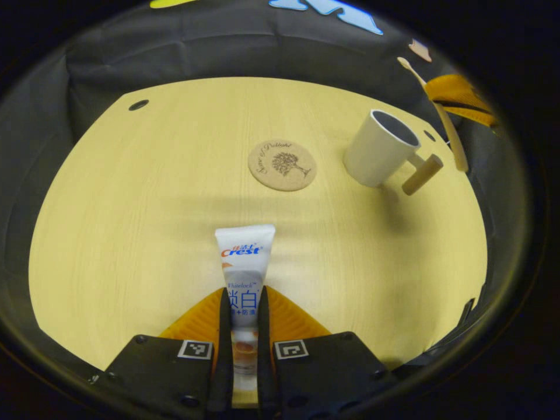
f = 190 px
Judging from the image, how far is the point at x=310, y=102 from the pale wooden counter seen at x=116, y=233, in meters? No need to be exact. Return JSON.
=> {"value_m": 0.46}
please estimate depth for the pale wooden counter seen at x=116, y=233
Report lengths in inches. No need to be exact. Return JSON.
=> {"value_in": 6}
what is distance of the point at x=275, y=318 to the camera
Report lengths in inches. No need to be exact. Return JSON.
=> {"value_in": 4}
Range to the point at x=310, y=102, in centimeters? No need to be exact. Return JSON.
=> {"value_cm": 35}
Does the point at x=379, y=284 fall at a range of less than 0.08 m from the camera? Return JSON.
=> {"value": false}
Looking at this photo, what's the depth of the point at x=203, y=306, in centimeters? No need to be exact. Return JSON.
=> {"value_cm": 10}
